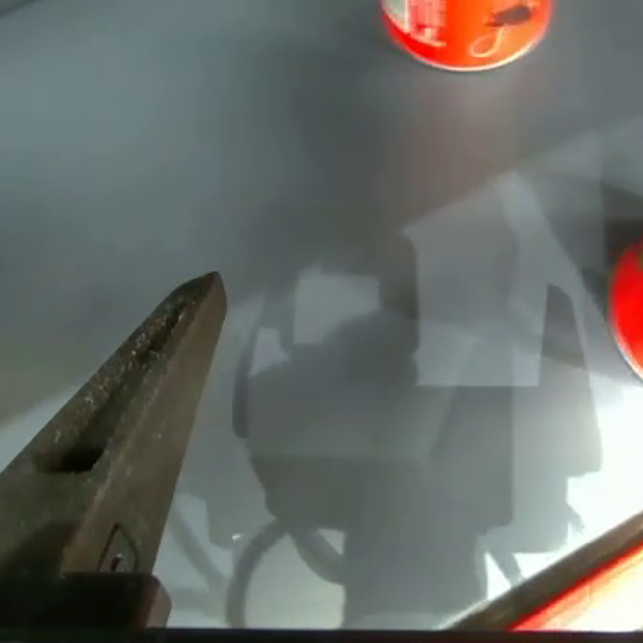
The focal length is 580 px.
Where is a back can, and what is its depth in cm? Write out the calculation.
Pixel: (467, 29)
Edge pixels: (392, 35), (542, 35)
Size in the image = 542 - 392 = 150 px
True size: about 5.6 cm
Distance = focal length * true size / size in the image = 580 * 5.6 / 150 = 21.7 cm
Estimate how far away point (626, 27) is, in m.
0.23
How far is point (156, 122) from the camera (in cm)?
21.8
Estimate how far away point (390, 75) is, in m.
0.22
